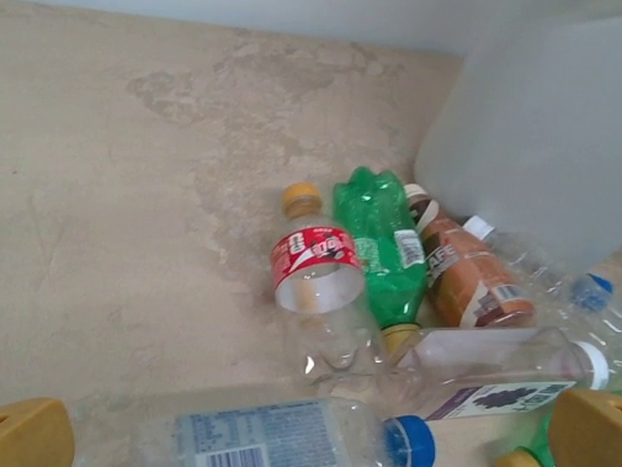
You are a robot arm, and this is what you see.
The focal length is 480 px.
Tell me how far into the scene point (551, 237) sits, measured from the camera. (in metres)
0.419
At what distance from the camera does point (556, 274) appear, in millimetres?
381
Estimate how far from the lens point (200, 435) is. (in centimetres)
21.8
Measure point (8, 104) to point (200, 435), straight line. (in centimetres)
33.1
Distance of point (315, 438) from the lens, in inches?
9.2
